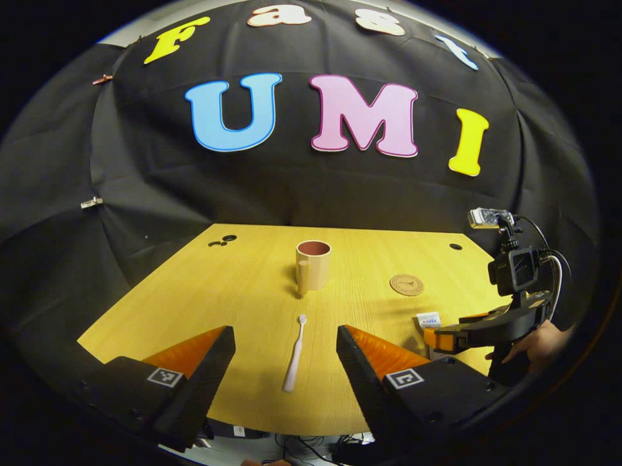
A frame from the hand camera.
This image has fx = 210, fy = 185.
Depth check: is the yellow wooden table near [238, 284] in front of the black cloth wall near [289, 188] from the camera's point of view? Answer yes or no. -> Yes.
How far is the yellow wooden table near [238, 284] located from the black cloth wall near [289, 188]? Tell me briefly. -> About 0.40 meters, straight-line.
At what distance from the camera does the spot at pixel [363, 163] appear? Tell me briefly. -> Approximately 0.61 meters.
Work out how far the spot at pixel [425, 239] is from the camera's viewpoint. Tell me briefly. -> 0.69 meters from the camera.
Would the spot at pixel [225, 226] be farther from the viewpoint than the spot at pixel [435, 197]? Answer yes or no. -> Yes.
